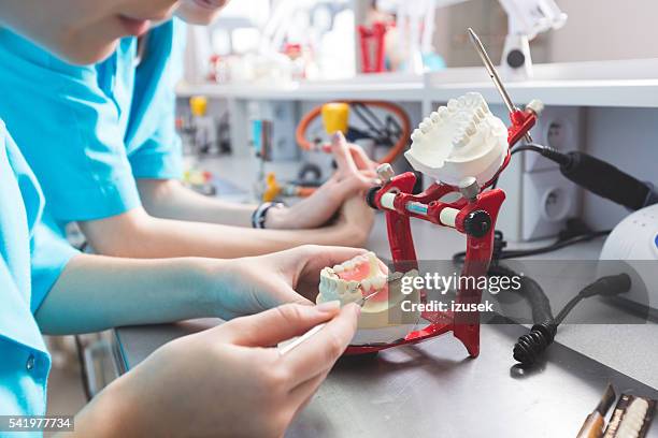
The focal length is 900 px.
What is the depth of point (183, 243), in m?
0.805
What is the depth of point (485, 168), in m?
0.558
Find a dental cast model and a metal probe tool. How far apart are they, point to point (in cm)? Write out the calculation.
Dental cast model: pixel (459, 142), depth ≈ 55.2 cm
Metal probe tool: pixel (495, 75), depth ≈ 63.8 cm
Gap across the image ≈ 6.6 cm
Depth gap = 63.8 - 55.2 = 8.6 cm
Straight-line distance = √(gap across the image² + depth gap²) = √(6.6² + 8.6²) = 10.8 cm
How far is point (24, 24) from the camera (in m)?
0.571
